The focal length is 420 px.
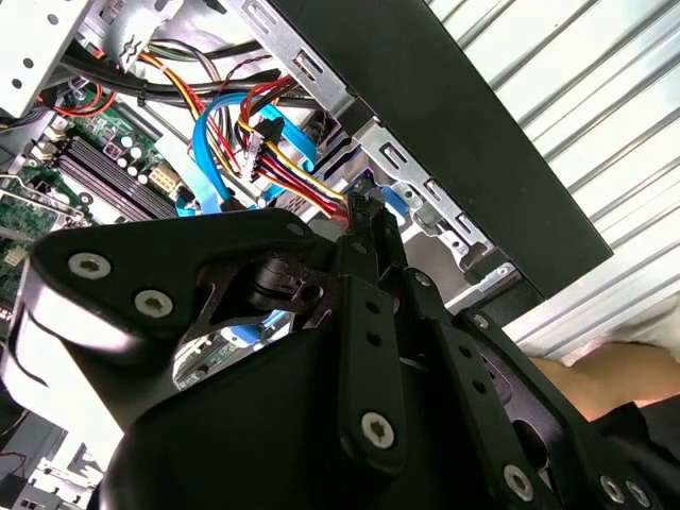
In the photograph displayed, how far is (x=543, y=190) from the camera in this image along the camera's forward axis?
170 mm

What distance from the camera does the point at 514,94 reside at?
31.7 cm

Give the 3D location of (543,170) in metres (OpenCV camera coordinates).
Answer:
(0.081, -0.033, 0.165)

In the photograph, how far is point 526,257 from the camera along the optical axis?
0.612ft

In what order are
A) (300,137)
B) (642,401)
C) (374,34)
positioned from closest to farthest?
(374,34) → (300,137) → (642,401)

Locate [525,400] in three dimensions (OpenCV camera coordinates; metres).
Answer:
(0.047, 0.037, 0.105)

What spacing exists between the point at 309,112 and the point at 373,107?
0.544 ft

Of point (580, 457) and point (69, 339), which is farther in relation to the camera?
point (580, 457)

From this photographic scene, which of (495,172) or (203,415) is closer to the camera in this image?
(203,415)

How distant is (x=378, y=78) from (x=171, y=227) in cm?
9.6

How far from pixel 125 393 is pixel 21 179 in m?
0.337

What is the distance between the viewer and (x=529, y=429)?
0.339 ft

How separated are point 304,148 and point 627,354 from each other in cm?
44.3

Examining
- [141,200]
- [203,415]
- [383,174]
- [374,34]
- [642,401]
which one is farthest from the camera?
[642,401]

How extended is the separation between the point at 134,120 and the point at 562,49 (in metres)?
0.319

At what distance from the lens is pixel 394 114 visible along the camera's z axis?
6.06 inches

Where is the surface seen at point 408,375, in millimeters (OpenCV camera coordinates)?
(15, 27, 91)

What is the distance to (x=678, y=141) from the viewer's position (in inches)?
13.29

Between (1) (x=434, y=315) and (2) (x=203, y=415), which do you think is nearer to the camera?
(2) (x=203, y=415)

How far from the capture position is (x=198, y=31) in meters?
0.288

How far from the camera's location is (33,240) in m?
0.351

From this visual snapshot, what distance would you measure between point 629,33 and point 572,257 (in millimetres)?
217

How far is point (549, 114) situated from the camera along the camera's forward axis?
326 mm
